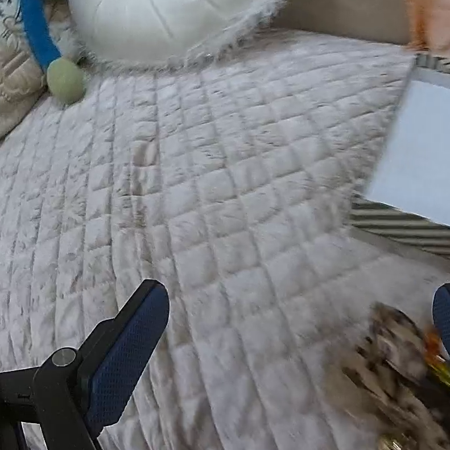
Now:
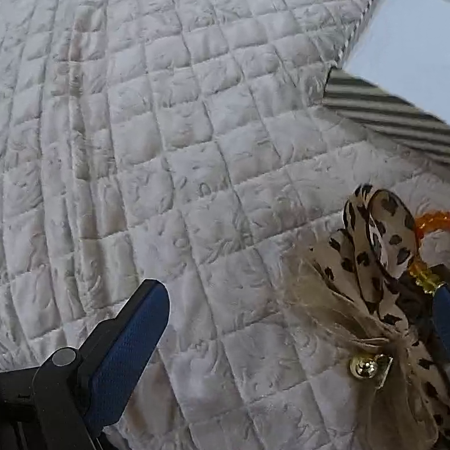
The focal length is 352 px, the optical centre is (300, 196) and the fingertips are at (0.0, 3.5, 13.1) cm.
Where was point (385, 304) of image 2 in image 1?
[404, 396]
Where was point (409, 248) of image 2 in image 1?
[420, 350]
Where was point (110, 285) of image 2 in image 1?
[180, 389]
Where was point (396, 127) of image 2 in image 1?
[418, 238]
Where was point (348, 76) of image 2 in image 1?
[369, 202]
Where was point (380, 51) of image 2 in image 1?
[402, 164]
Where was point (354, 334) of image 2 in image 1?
[381, 420]
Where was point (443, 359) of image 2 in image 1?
out of view
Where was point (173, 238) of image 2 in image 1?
[231, 349]
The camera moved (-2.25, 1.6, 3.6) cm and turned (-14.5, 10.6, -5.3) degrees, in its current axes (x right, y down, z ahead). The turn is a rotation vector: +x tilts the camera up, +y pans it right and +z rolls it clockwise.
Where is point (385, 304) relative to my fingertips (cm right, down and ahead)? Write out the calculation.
Same point in image 1: (404, 396)
Lens distortion: too large to triangulate
Depth by eye ≈ 14.4 cm
Right of the camera ≈ 3.7 cm
Down from the camera ≈ 4.7 cm
Offset = (right, down, depth) - fingertips = (3.7, 4.7, 14.4) - (0.0, 3.5, 13.1) = (3.7, 1.2, 1.3) cm
Would the fingertips close on that exact spot? maybe
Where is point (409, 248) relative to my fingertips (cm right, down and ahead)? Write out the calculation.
Same point in image 1: (420, 350)
Lens distortion: too large to triangulate
Depth by eye ≈ 13.8 cm
Right of the camera ≈ 4.5 cm
Down from the camera ≈ 2.1 cm
Offset = (right, down, depth) - fingertips = (4.5, 2.1, 13.8) - (0.0, 3.5, 13.1) = (4.5, -1.4, 0.7) cm
Would the fingertips close on that exact spot? maybe
